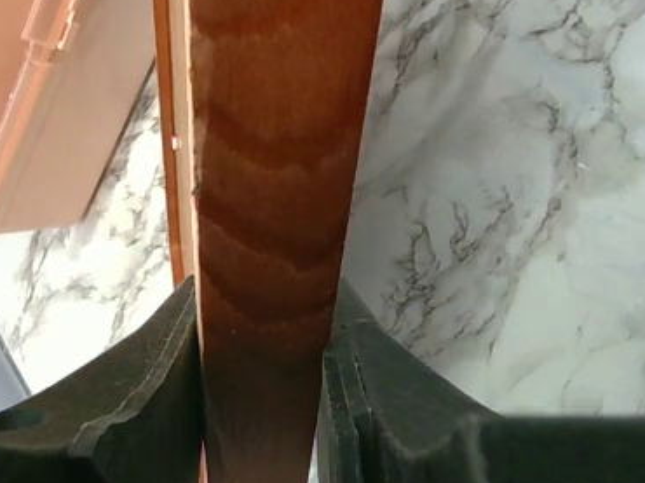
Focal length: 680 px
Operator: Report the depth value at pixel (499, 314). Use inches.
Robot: Roughly 15.8 inches
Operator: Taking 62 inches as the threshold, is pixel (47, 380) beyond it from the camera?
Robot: No
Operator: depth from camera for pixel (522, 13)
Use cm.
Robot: Roughly 39.1 centimeters
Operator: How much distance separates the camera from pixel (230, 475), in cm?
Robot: Roughly 12.3 centimeters
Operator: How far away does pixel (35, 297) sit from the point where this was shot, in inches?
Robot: Roughly 25.8 inches
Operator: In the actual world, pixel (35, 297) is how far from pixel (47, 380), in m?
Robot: Roughly 0.081 meters
